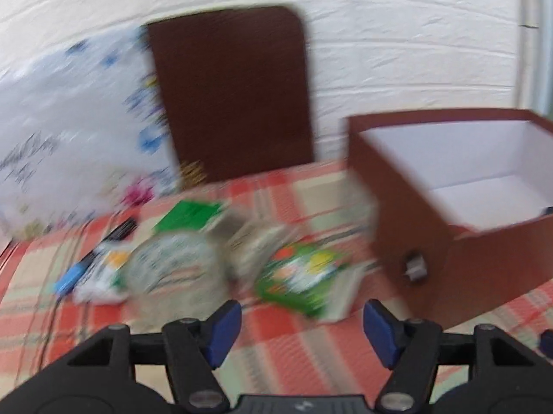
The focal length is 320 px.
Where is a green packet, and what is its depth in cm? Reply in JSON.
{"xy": [313, 279], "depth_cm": 25.3}
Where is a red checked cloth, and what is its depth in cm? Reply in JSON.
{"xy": [296, 366], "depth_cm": 21.4}
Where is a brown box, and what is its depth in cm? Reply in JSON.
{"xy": [462, 184], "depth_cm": 37.6}
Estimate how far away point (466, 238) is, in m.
0.160
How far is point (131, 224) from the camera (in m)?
0.351
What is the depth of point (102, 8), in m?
0.285
